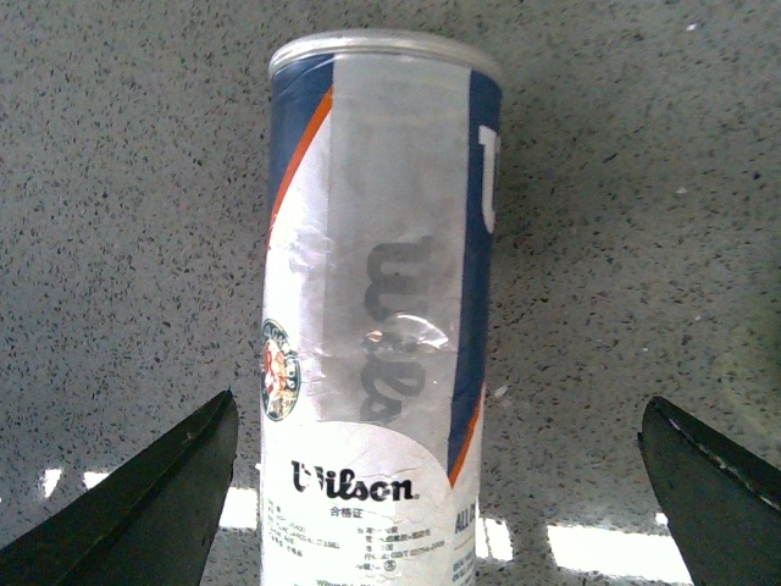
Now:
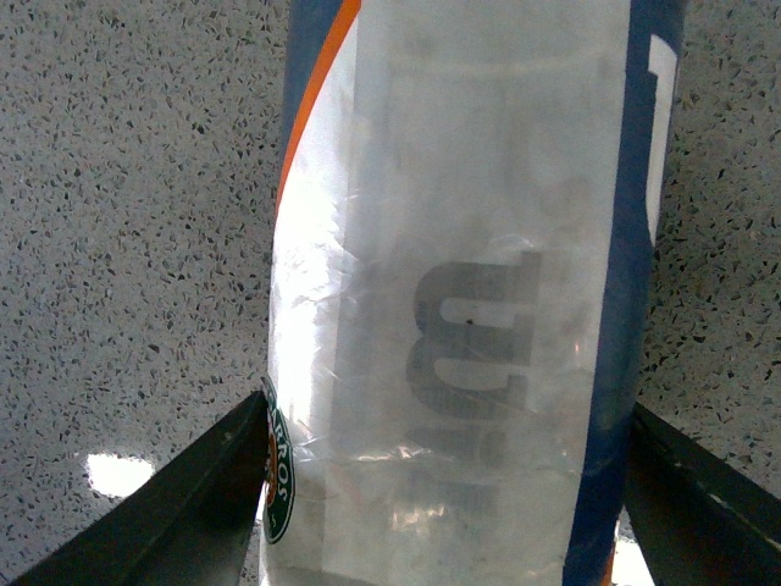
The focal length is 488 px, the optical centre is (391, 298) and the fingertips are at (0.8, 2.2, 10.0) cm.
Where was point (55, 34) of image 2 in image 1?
[86, 93]
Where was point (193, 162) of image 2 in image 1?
[194, 187]
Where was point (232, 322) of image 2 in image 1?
[226, 302]
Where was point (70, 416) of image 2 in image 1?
[100, 380]
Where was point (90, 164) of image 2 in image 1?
[115, 188]
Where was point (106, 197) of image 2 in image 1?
[128, 212]
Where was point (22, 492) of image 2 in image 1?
[62, 442]
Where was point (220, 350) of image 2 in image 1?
[217, 323]
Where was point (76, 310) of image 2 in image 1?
[104, 298]
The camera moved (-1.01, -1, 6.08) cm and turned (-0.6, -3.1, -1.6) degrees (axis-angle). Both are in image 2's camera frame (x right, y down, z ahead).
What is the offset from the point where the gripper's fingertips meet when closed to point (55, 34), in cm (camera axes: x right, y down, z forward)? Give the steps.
In image 1: (86, 93)
Lens distortion: small
Corrected for the turn = (86, 93) rotated by (0.6, 3.1, 1.6) degrees = (126, 86)
Parallax in x = 126 - 55 = 71 px
Pixels from centre = 126 - 391 = -265 px
Depth = (focal length * move right - pixels from centre * move ahead) / parallax = (488 * (-1.01) - (-265) * 6.08) / 71 = (-492.88 - (-1611.2)) / 71 = 1118.32 / 71 = 15.8 cm
Right of the camera ≈ -11.0 cm
Down from the camera ≈ -8.7 cm
Offset = (right, down, depth) - fingertips = (-11.0, -8.7, 15.8) - (0.8, 2.2, 10.0) = (-11.8, -10.9, 5.8) cm
Between the fingers? no
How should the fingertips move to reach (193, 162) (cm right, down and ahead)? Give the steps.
In image 1: (194, 187)
Lens distortion: small
Corrected for the turn = (194, 187) rotated by (0.6, 3.1, 1.6) degrees = (227, 179)
Parallax in x = 227 - 193 = 34 px
Pixels from centre = 227 - 391 = -164 px
Depth = (focal length * move right - pixels from centre * move ahead) / parallax = (488 * (-1.01) - (-164) * 6.08) / 34 = (-492.88 - (-997.12)) / 34 = 504.24 / 34 = 14.8 cm
Right of the camera = (x - centre x) * depth / focal length = (193 - 391) * 14.8 / 488 = -6.0 cm
Down from the camera = (y - centre y) * depth / focal length = (162 - 298) * 14.8 / 488 = -4.1 cm
Offset = (right, down, depth) - fingertips = (-6.0, -4.1, 14.8) - (0.8, 2.2, 10.0) = (-6.8, -6.3, 4.8) cm
Between the fingers? no
